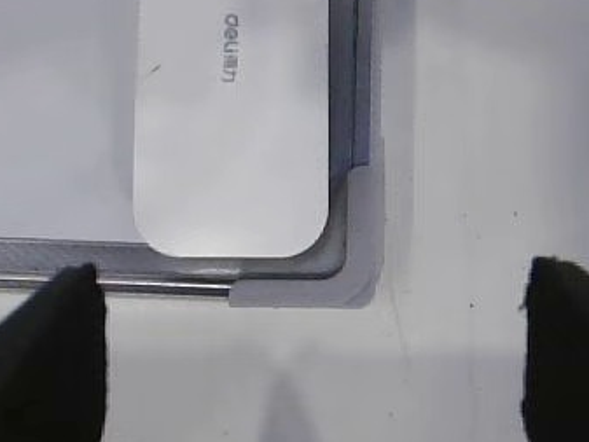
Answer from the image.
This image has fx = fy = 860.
Operator: Along the line the hand is pointing, how far ahead of the fingertips does the blackboard seen at 357,13 lie? Answer in m.
Robot: 0.194
Operator: Along the line the hand is pointing, how far ahead of the fingertips does the eraser seen at 231,65 lie? Answer in m.
Robot: 0.156
Operator: Would you need to slide right to line up with the blackboard seen at 357,13?
Robot: Yep
Operator: How much do the fingers need to go left or right to get in line with the eraser seen at 231,65? Answer in m. Positive means left.
Robot: 0.022
